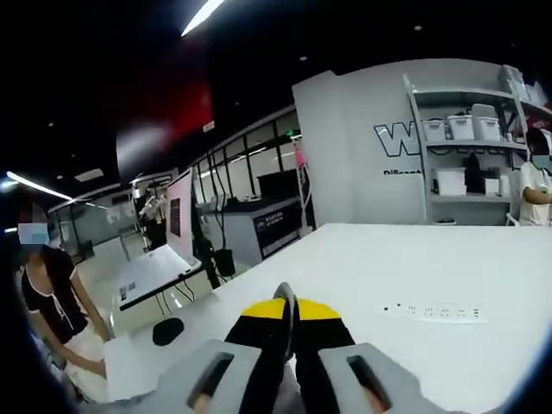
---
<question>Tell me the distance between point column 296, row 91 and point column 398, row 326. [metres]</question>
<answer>3.01</answer>
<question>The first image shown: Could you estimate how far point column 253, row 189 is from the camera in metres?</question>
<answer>4.45</answer>
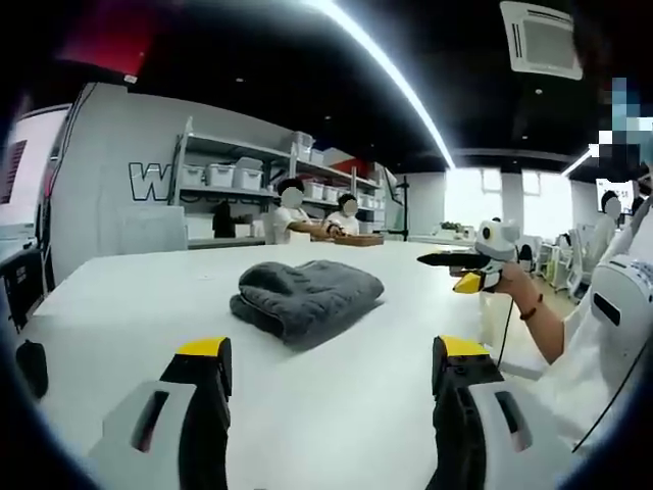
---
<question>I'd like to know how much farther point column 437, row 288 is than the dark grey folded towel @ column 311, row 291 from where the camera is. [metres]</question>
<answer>0.18</answer>
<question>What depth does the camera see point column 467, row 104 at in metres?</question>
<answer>2.28</answer>
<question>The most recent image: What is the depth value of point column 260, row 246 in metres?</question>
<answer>1.27</answer>
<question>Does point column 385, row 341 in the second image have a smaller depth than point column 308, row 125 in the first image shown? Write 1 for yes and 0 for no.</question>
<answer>1</answer>
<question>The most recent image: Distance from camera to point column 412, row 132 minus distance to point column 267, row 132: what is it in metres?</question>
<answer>0.48</answer>
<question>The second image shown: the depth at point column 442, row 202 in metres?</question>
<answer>5.23</answer>
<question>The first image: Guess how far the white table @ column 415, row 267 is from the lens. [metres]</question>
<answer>0.42</answer>
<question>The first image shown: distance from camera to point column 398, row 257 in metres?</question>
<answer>0.50</answer>
